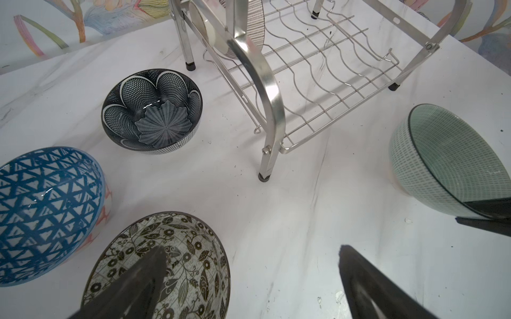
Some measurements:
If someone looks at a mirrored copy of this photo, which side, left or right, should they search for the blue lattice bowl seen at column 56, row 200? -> Right.
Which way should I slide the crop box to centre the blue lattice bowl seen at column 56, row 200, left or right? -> Left.
